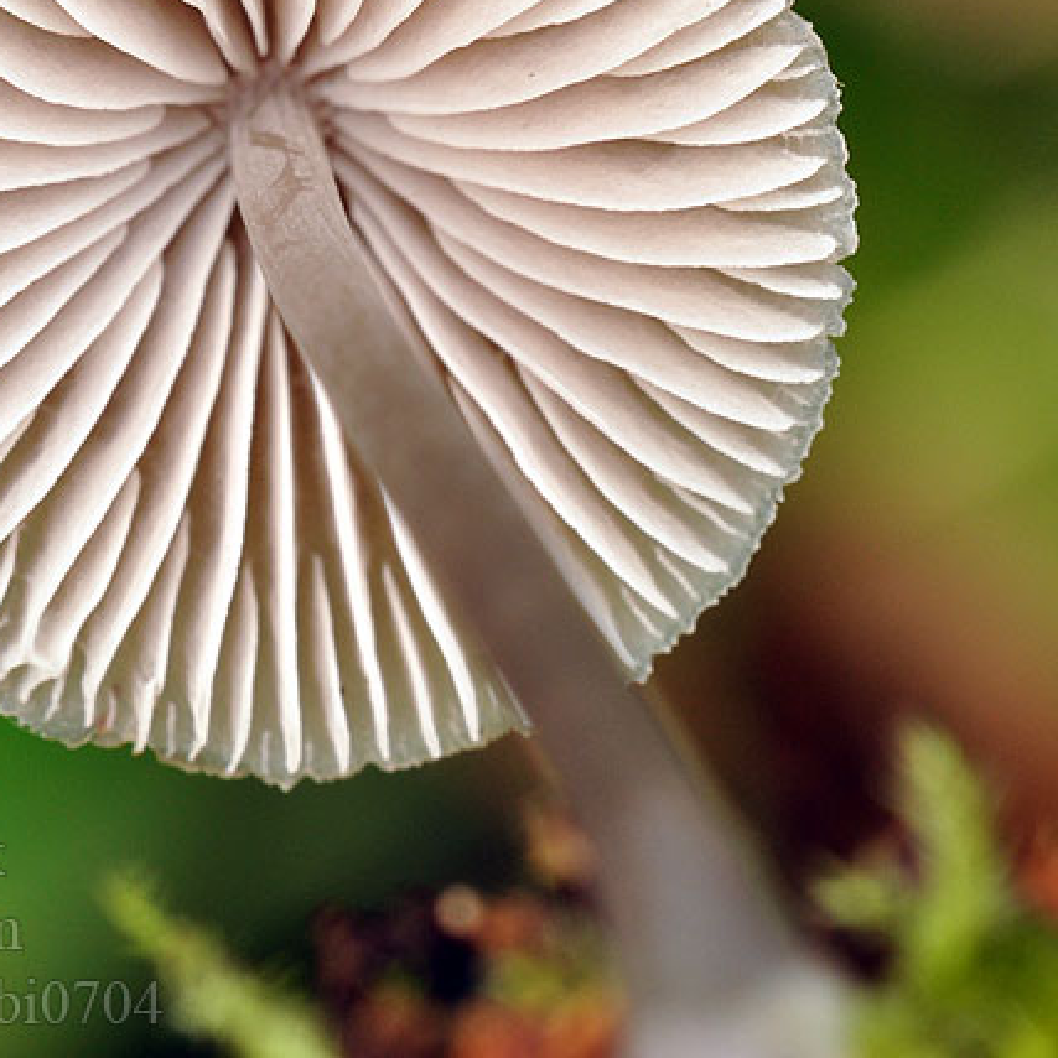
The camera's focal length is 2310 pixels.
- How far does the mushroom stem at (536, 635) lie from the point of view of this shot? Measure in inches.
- ~1.0 inches
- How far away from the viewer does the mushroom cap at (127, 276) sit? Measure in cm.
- ~3.6 centimetres
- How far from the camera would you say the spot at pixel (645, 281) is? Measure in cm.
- ~3.4 centimetres
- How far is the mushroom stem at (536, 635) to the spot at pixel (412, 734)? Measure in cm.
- ~1.2 centimetres
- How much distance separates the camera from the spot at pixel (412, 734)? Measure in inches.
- ~1.5 inches
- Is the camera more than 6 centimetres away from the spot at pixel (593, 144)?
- no
